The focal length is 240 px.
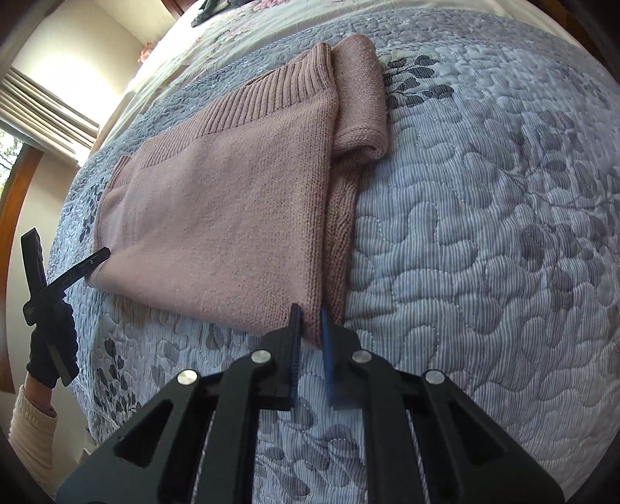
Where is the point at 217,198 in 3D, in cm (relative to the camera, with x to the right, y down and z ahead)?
(-8.0, -4.8, 19.1)

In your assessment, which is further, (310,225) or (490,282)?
(310,225)

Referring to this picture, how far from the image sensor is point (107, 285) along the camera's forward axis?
9.10 inches

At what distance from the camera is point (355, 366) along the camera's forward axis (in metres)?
0.075

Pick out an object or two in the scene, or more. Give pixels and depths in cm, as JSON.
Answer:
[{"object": "sweater", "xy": [232, 209], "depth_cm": 18.3}]

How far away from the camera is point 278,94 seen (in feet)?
0.604

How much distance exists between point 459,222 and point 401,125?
0.087m

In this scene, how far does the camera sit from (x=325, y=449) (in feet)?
0.344

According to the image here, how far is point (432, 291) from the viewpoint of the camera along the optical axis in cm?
10.4

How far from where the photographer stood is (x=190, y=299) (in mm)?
170

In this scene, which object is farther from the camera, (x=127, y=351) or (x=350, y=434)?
(x=127, y=351)

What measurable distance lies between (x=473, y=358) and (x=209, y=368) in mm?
172

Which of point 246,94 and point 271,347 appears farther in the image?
point 246,94

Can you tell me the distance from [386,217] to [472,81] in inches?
6.16

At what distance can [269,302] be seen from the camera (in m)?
0.140

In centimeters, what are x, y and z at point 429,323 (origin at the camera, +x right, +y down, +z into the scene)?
(5.7, 3.3, 10.2)

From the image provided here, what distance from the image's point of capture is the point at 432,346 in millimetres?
98

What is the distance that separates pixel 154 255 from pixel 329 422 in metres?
0.225
